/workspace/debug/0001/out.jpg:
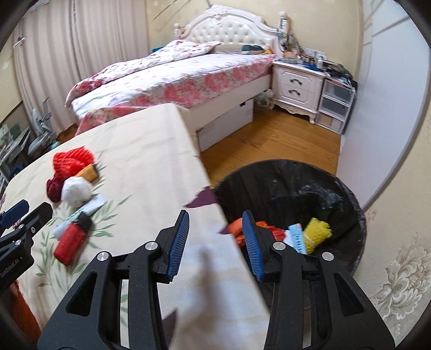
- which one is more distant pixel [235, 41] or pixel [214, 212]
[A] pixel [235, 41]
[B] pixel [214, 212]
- A
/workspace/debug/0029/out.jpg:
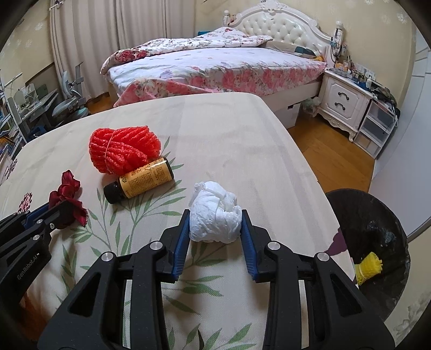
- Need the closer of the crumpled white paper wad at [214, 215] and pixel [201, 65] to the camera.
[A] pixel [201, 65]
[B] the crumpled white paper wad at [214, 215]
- B
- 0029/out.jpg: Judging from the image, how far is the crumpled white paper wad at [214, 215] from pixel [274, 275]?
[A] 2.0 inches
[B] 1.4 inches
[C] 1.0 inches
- A
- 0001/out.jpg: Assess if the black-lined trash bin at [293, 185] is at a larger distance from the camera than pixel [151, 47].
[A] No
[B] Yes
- A
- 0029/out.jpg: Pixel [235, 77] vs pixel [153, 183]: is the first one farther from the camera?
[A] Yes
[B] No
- A
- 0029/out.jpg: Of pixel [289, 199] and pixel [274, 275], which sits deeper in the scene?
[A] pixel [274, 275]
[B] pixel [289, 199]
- B
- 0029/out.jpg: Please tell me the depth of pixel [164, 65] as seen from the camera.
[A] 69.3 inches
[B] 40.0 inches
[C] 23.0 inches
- C
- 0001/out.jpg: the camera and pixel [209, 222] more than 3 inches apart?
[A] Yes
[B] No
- A
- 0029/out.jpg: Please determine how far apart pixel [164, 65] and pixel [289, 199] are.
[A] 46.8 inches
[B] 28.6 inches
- B
